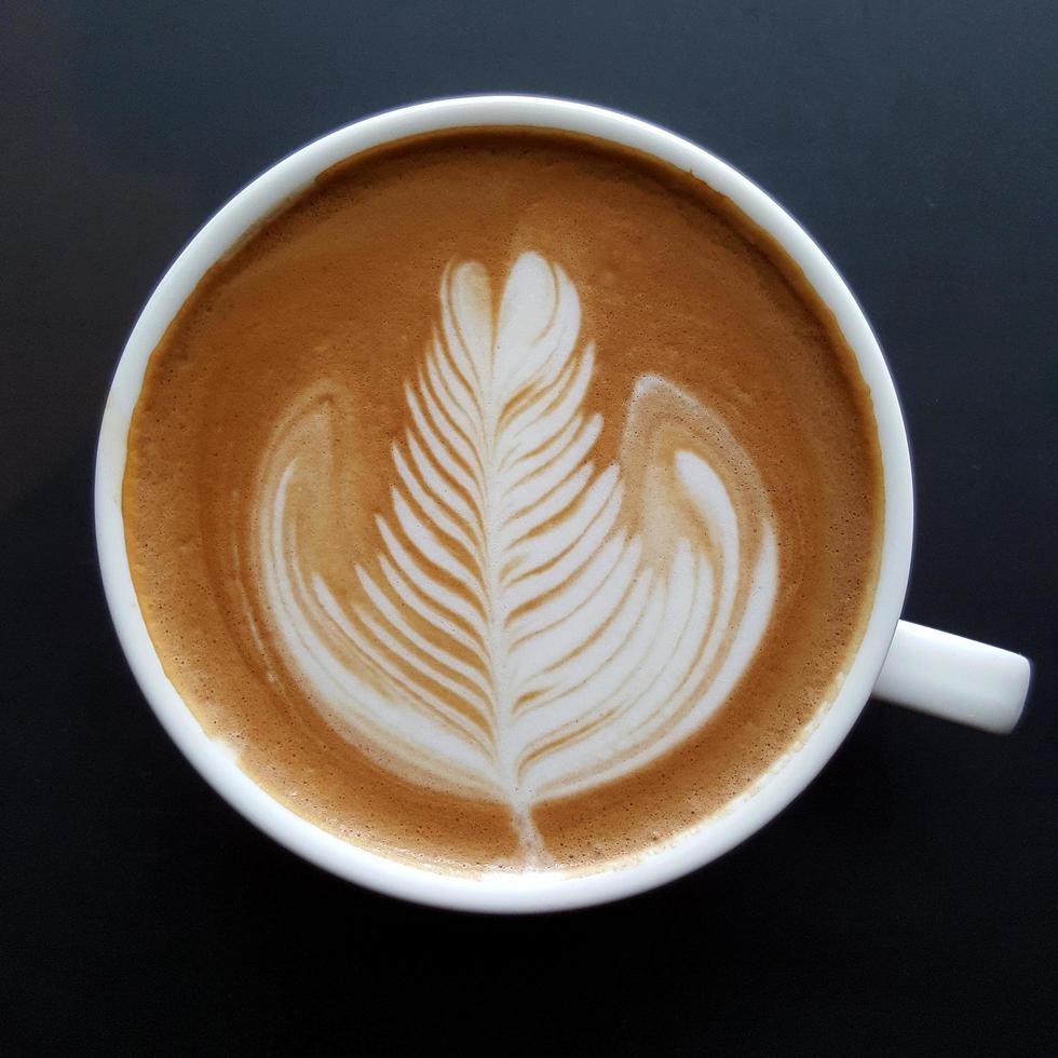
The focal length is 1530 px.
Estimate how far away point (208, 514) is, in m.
0.197
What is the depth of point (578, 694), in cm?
19.6
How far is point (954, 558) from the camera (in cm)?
22.9
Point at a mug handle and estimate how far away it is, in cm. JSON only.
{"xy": [954, 678], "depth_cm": 19.8}
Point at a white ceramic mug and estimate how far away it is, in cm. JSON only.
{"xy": [872, 666], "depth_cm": 19.3}
